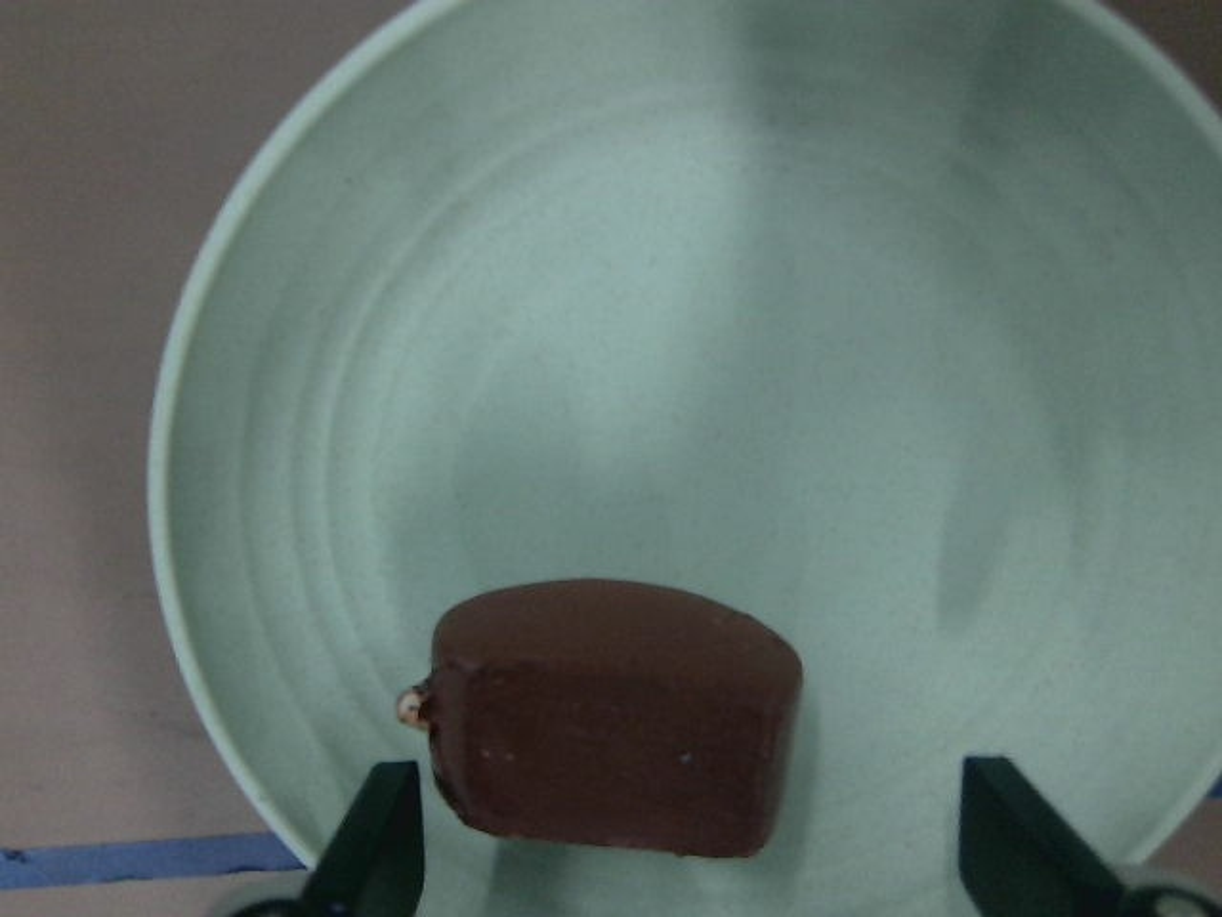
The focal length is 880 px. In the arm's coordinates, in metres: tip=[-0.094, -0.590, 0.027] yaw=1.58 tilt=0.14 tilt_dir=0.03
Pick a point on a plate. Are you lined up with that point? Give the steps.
Plate: pixel (799, 314)
Where the gripper would land: (684, 778)
Offset right in the image ≈ 0.023 m
Offset up in the image ≈ 0.082 m
Image right, in the arm's axes = (cos(yaw), sin(yaw)) = (cos(1.58), sin(1.58)) = (-0.009, 1.000)
Image up, in the arm's axes = (-sin(yaw), cos(yaw)) = (-1.000, -0.009)
Move = offset right * image right + offset up * image up = 0.023 * (-0.009, 1.000) + 0.082 * (-1.000, -0.009) = (-0.082, 0.022) m
Goal = tip + move = (-0.094, -0.590) + (-0.082, 0.022) = (-0.176, -0.568) m
Length of the move = sqrt((-0.082)^2 + 0.022^2) = 0.085 m
Lined up (within 0.02 m)? 0.085 >= 0.02, so no
